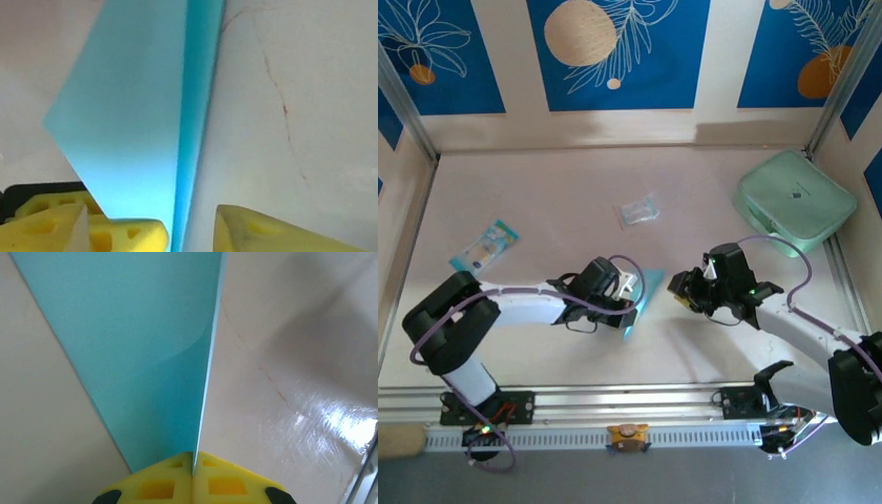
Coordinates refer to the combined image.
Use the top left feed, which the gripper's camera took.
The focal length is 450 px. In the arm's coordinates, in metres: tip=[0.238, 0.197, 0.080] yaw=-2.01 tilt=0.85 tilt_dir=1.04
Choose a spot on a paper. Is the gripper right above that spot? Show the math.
Paper: pixel (159, 53)
Going straight down, the gripper lands at: (327, 115)
Error right in the picture ≈ -0.065 m
Error up in the picture ≈ 0.004 m
Picture right, in the arm's axes = (cos(yaw), sin(yaw)) = (cos(-2.01), sin(-2.01)) = (-0.425, -0.905)
Picture up, in the arm's axes = (-sin(yaw), cos(yaw)) = (0.905, -0.425)
Move = error right * picture right + error up * picture up = -0.065 * (-0.425, -0.905) + 0.004 * (0.905, -0.425) = (0.031, 0.057) m
Target = tip + move = (0.238, 0.197) + (0.031, 0.057) = (0.269, 0.254) m
Length of the move = sqrt(0.031^2 + 0.057^2) = 0.065 m
Lined up (within 0.02 m)? 0.065 >= 0.02, so no
